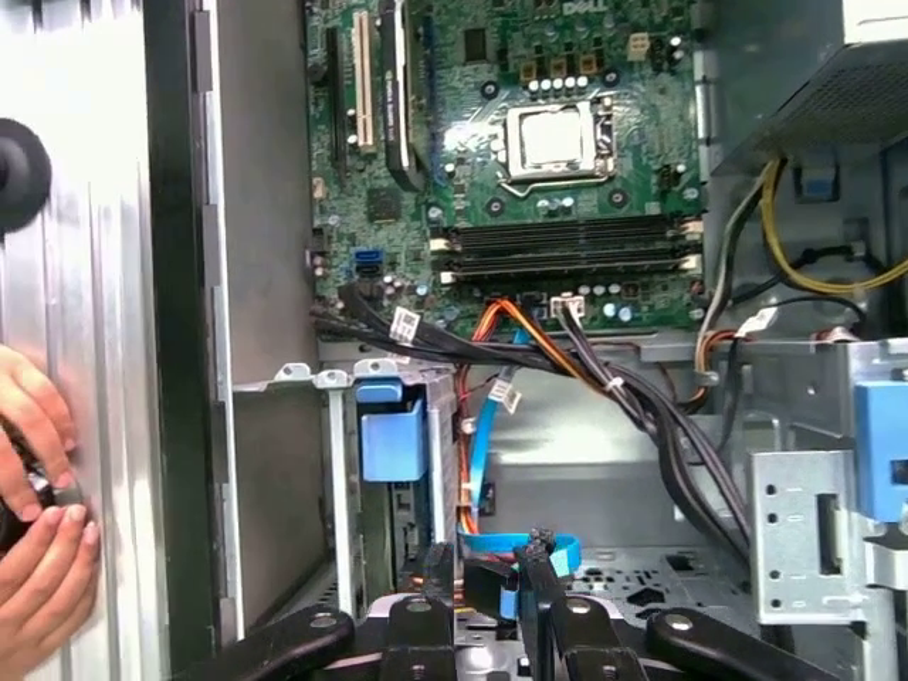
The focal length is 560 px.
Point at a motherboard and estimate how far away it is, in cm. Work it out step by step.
Position in the image: (505, 145)
Edges: (311, 167), (698, 167)
Span in pixels = 698 - 311 = 387 px
True span: about 24.5 cm
Distance = focal length * true span / span in pixels = 560 * 24.5 / 387 = 35.5 cm
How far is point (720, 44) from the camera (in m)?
0.322
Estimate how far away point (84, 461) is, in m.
0.411
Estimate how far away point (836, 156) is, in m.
0.322
